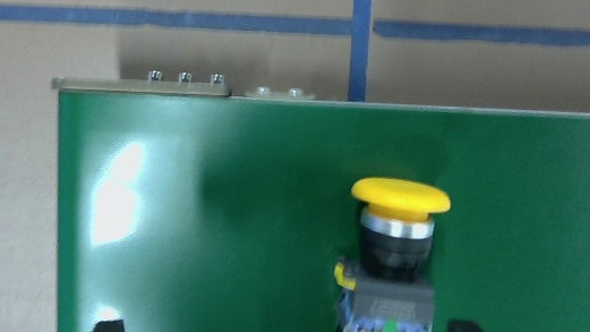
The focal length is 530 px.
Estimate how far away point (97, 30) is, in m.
0.30
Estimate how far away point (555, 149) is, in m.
0.23
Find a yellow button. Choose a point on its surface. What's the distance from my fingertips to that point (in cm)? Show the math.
Where the fingertips would meet: at (290, 331), depth ~ 16.0 cm
Yellow button: at (391, 197), depth ~ 22.8 cm
Ahead = object depth - fingertip depth = 22.8 - 16.0 = 6.8 cm
Right of the fingertips ~ 4.9 cm
Down from the fingertips ~ -3.4 cm
Total distance = sqrt(ahead**2 + right**2 + down**2) = sqrt(6.8**2 + 4.9**2 + (-3.4)**2) = 9.0 cm
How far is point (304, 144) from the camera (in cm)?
23.7
